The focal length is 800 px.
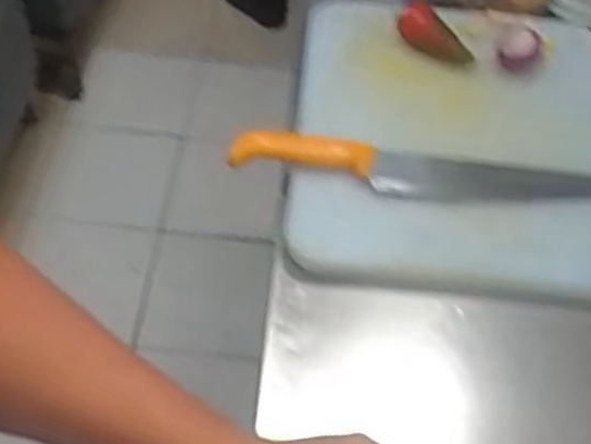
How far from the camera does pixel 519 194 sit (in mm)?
773

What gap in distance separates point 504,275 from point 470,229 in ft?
0.178

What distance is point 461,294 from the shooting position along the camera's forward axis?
0.731 metres

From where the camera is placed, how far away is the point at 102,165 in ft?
6.415

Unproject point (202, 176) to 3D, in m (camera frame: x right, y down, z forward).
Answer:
(-0.217, -0.105, 1.863)

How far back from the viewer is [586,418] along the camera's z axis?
26.25 inches

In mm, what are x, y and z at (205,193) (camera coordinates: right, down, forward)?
(-210, -68, 1868)

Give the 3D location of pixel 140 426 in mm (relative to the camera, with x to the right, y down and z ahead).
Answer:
(-89, 117, 459)

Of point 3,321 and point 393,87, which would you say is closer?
point 3,321

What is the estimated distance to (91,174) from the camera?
195.8cm

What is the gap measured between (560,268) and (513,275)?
0.044 metres

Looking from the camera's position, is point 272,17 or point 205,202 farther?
point 272,17

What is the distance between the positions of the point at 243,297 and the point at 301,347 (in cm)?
112.8

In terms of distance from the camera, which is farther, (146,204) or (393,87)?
(146,204)

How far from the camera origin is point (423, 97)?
101.4cm

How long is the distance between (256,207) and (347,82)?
792 mm

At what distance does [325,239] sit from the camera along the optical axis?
79.9 centimetres

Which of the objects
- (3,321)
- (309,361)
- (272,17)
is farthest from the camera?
(272,17)

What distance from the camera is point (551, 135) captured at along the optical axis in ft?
3.222

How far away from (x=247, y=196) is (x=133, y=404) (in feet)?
4.491

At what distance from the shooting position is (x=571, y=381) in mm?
682

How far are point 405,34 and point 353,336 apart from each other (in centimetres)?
38.8

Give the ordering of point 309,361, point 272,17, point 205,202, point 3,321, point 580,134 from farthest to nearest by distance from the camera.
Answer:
point 272,17
point 205,202
point 580,134
point 309,361
point 3,321
